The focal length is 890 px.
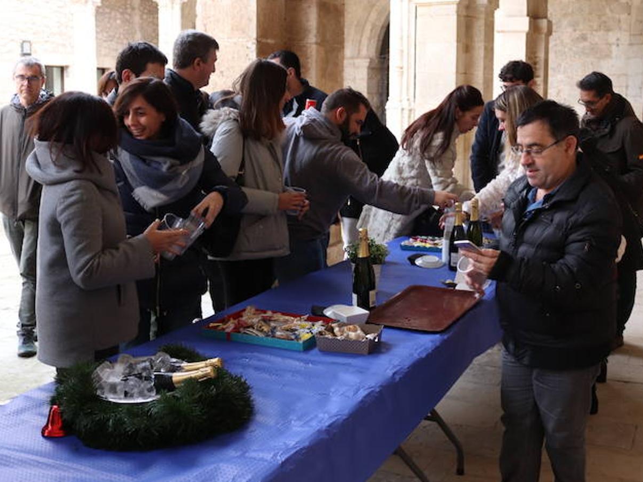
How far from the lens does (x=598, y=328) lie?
275 cm

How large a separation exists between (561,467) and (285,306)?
1.09 metres

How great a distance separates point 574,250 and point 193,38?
2.22 metres

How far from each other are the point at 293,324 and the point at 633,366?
3175 mm

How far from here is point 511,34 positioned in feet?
38.6

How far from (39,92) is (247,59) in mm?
1338

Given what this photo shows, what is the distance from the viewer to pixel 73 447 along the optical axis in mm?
1948

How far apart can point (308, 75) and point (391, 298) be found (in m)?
3.24

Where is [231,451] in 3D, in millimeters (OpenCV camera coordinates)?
(-198, 461, 1944)

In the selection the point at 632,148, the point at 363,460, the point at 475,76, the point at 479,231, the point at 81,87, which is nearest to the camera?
the point at 363,460

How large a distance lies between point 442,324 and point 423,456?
3.74 ft

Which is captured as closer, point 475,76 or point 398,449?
point 398,449

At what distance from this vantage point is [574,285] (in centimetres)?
259

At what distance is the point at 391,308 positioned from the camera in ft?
10.6

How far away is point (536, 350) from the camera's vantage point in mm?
2770

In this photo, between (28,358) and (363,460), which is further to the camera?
(28,358)

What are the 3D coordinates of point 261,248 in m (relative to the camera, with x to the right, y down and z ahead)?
(-0.26, 0.03, 3.77)

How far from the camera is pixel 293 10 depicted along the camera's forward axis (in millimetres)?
6171

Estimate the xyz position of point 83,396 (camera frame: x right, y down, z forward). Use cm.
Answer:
(-54, 35, 202)

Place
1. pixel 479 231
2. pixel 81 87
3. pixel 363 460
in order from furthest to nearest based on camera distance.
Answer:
pixel 81 87, pixel 479 231, pixel 363 460

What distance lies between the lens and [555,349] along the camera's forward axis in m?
2.74

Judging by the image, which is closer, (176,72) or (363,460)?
(363,460)

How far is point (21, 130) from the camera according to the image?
5.06m
